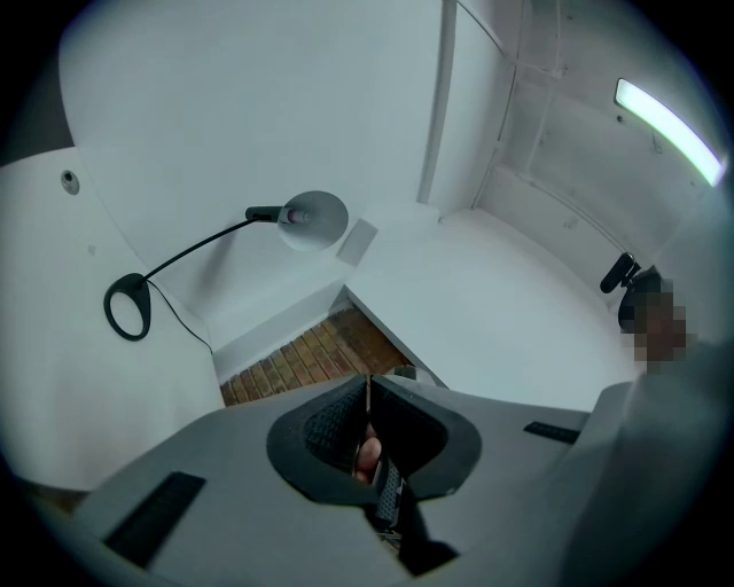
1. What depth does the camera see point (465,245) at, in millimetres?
Around 994 mm
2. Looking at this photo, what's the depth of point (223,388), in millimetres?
Around 567 mm
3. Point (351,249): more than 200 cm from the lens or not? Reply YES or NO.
NO
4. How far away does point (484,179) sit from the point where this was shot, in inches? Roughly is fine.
Around 47 in
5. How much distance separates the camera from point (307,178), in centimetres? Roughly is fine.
Around 51 cm
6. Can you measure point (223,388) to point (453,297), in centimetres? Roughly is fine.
Around 110 cm
